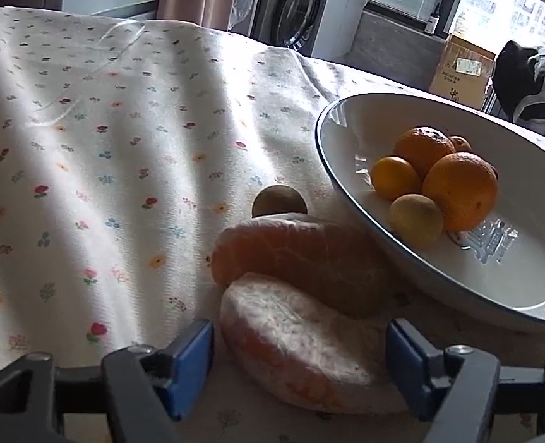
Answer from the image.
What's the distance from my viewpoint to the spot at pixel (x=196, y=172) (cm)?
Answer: 25.0cm
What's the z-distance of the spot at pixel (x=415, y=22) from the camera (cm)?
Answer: 251.6cm
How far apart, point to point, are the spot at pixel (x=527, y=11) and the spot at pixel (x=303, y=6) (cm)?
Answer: 143.9cm
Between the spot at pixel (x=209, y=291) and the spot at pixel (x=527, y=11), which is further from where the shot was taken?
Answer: The spot at pixel (x=527, y=11)
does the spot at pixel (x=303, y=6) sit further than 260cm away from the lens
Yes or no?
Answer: No
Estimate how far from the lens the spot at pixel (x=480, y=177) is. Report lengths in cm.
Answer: 22.9cm
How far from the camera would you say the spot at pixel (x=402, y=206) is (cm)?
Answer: 22.6cm
